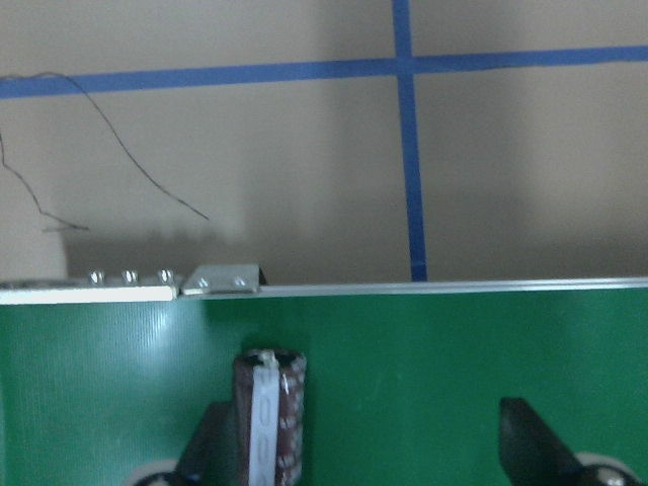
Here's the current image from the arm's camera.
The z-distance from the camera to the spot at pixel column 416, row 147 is 11 inches.
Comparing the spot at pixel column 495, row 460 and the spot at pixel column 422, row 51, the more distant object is the spot at pixel column 422, row 51.
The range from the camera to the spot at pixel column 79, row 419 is 9 inches.
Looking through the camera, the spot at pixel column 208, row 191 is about 10 inches away.
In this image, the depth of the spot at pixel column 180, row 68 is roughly 10 inches.
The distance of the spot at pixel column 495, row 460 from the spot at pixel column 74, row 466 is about 8 inches.
